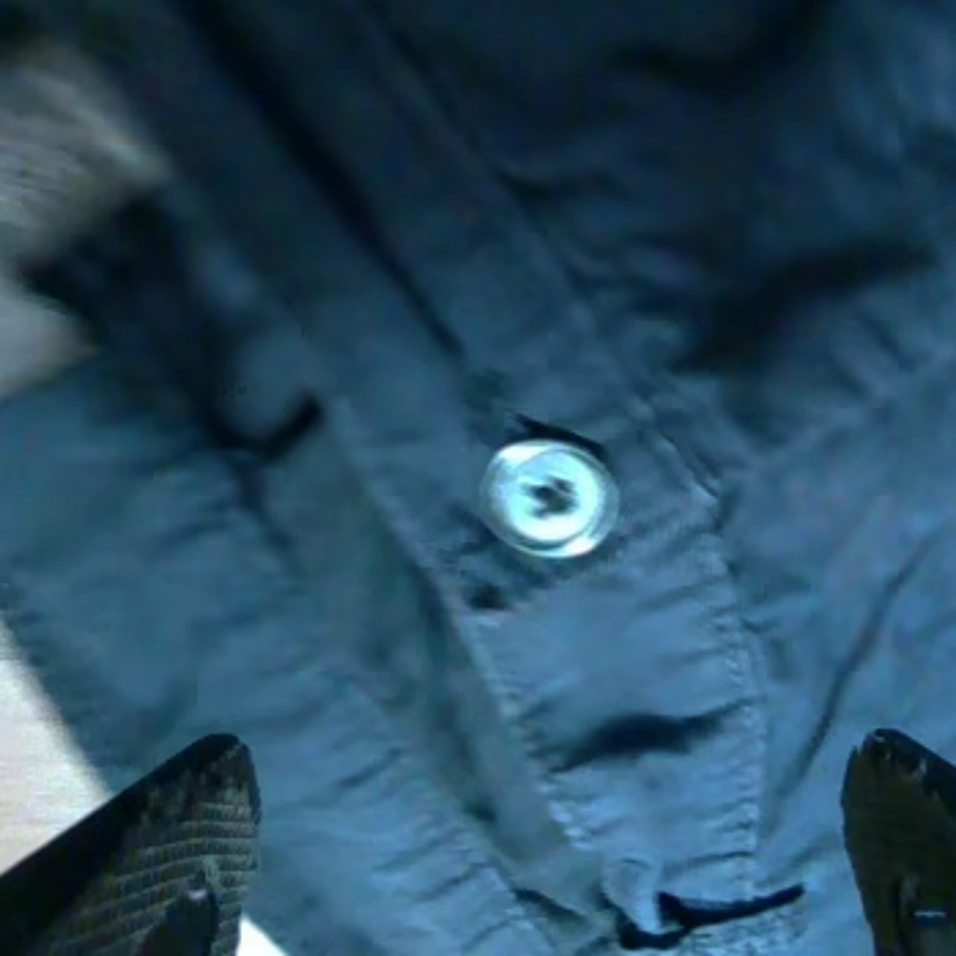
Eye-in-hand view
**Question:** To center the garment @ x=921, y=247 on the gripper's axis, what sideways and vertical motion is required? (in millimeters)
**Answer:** right: 59 mm; up: 41 mm

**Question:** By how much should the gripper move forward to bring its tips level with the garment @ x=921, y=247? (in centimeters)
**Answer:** 7.0 cm

